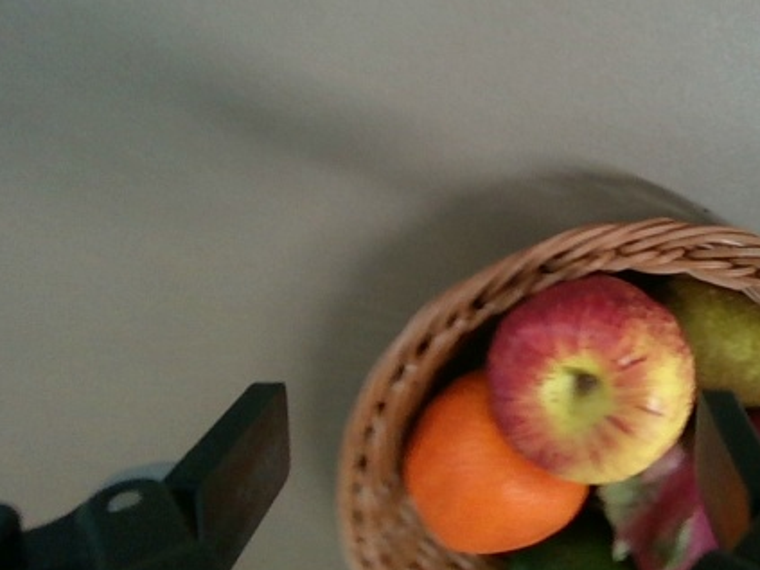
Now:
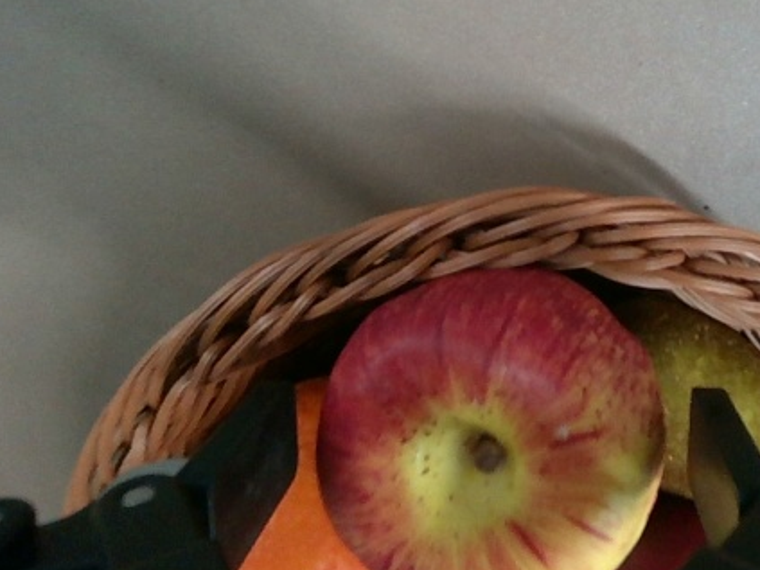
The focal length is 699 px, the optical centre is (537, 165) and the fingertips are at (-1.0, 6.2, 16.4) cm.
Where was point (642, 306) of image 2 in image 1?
[670, 285]
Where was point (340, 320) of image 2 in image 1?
[483, 329]
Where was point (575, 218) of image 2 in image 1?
[612, 241]
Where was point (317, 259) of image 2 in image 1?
[465, 296]
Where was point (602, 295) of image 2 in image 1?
[640, 283]
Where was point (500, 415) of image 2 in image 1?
[589, 359]
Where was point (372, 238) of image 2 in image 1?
[495, 277]
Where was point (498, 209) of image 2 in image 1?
[565, 245]
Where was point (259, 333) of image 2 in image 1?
[438, 346]
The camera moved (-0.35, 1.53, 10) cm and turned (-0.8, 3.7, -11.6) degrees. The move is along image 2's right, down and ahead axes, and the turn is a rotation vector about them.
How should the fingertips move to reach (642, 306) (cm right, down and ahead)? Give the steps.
Match in image 1: (670, 285)
Lens distortion: small
Without the rotation = (670, 285) rotated by (0.8, -3.7, 11.6) degrees = (598, 293)
Parallax in x = 598 - 642 = -44 px
Pixels from centre = 598 - 537 = 61 px
Depth = (focal length * move right - pixels from centre * move ahead) / parallax = (699 * (-0.35) - 61 * 10) / (-44) = (-244.65 - 610) / (-44) = -854.65 / (-44) = 19.4 cm
Right of the camera = (x - centre x) * depth / focal length = (642 - 537) * 19.4 / 699 = 2.9 cm
Down from the camera = (y - centre y) * depth / focal length = (306 - 165) * 19.4 / 699 = 3.9 cm
From the fingertips = (right, down, depth) - fingertips = (2.9, 3.9, 19.4) - (-1.0, 6.2, 16.4) = (3.9, -2.3, 3.0) cm
Between the fingers? no
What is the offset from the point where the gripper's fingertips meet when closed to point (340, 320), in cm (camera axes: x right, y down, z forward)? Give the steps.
Match in image 1: (483, 329)
Lens distortion: small
Without the rotation = (483, 329) rotated by (0.8, -3.7, 11.6) degrees = (407, 301)
Parallax in x = 407 - 340 = 67 px
Pixels from centre = 407 - 537 = -130 px
Depth = (focal length * move right - pixels from centre * move ahead) / parallax = (699 * (-0.35) - (-130) * 10) / 67 = (-244.65 - (-1300)) / 67 = 1055.35 / 67 = 15.8 cm
Right of the camera = (x - centre x) * depth / focal length = (340 - 537) * 15.8 / 699 = -4.5 cm
Down from the camera = (y - centre y) * depth / focal length = (320 - 165) * 15.8 / 699 = 3.5 cm
From the fingertips = (right, down, depth) - fingertips = (-4.5, 3.5, 15.8) - (-1.0, 6.2, 16.4) = (-3.5, -2.7, -0.6) cm
Between the fingers? no
